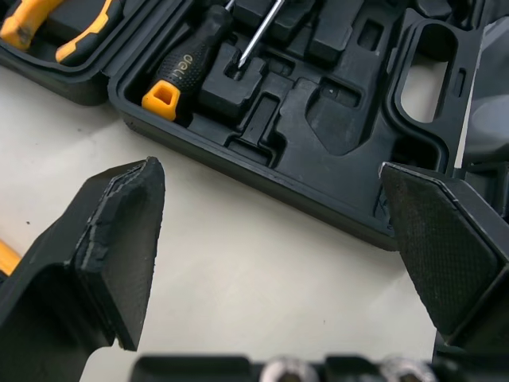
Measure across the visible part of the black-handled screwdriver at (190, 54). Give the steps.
Actual size ~ 2.1 cm
Endpoints: (176, 47), (210, 65)
Size in pixels = sqrt((210 - 176)**2 + (65 - 47)**2) = 38 px
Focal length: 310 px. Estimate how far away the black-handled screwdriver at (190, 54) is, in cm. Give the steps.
Distance from the camera = focal length * actual size / size in pixels = 310 * 2.1 / 38 = 17.1 cm
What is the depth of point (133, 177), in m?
0.075
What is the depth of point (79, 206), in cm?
6.4
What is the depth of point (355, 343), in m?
0.149
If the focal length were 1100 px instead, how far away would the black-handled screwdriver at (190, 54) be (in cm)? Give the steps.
Distance from the camera = focal length * actual size / size in pixels = 1100 * 2.1 / 38 = 60.8 cm
